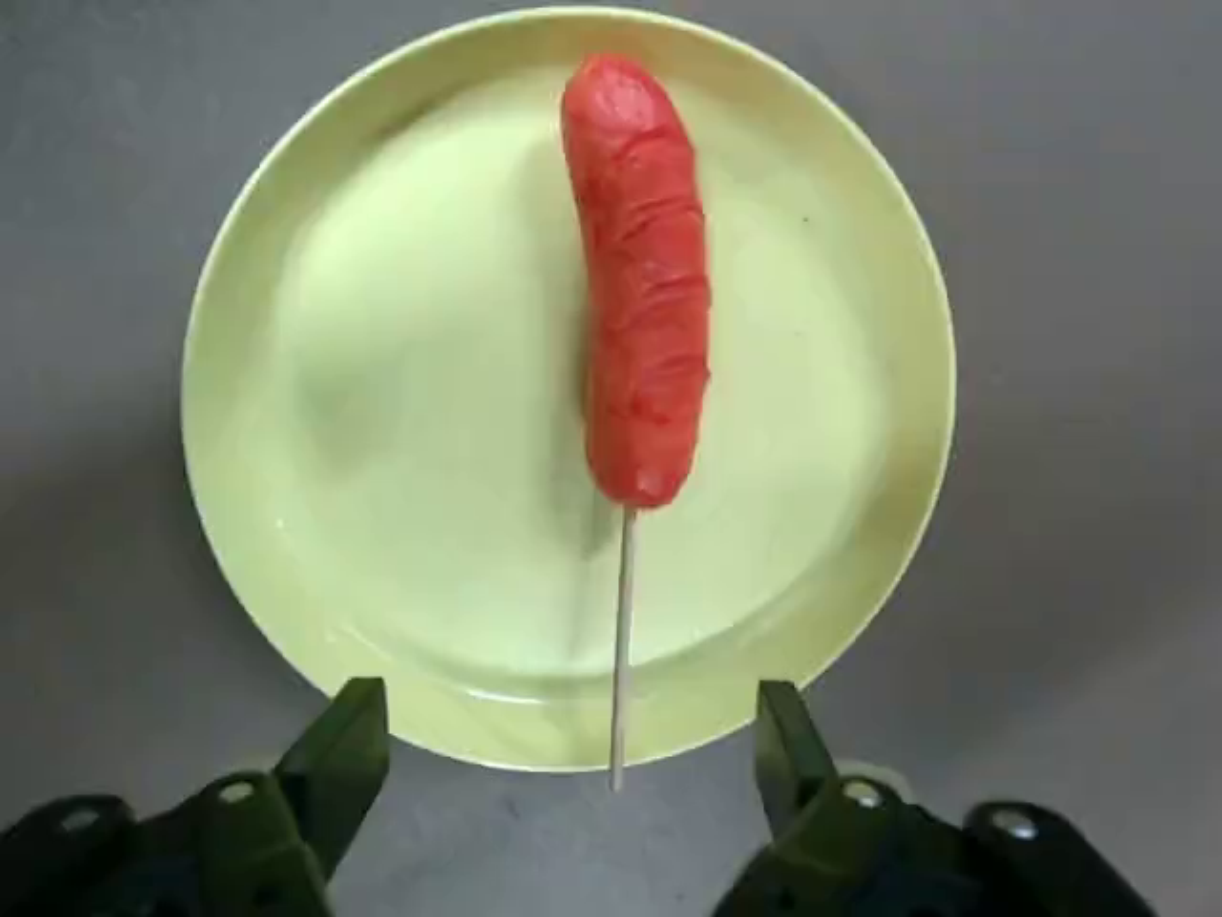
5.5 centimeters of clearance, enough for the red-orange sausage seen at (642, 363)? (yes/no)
Yes.

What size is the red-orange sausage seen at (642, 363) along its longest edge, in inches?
4 inches.

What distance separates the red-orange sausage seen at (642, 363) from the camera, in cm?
16 centimeters.

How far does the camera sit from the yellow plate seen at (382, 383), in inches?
7 inches.

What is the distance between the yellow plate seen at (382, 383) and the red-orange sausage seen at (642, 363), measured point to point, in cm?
6 centimeters.

